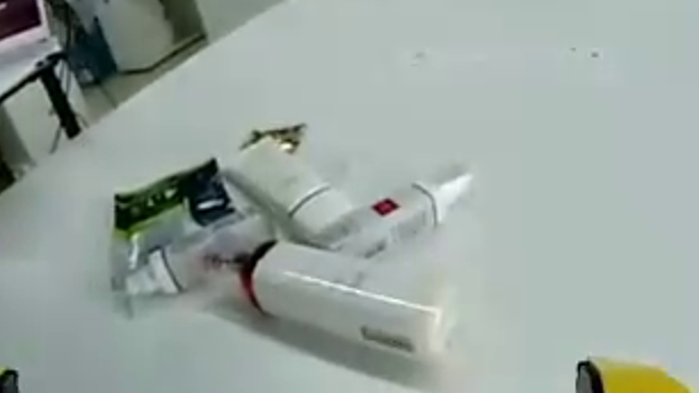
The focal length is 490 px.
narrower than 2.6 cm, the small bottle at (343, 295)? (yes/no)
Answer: No
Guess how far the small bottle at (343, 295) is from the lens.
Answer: 10.1 in
